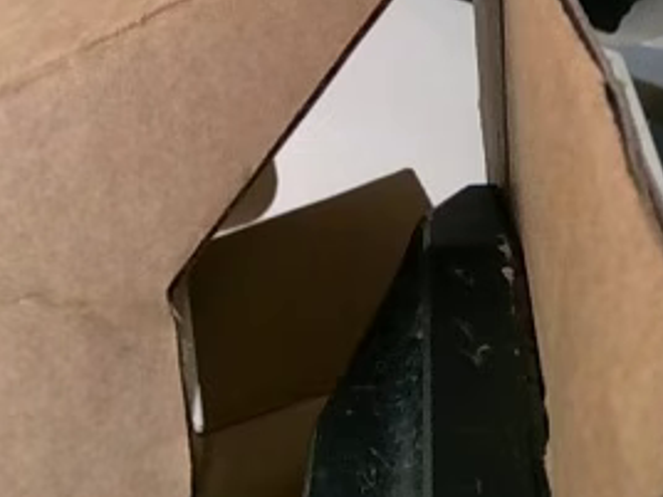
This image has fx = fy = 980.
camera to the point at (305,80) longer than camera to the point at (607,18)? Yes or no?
No.
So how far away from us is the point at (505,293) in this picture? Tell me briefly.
Close to 2.9 inches.
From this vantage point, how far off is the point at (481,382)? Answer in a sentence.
That's 2.6 inches.
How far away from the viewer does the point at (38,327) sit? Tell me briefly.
Maybe 2.9 inches.
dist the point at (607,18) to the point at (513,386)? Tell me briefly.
About 7.5 inches apart.
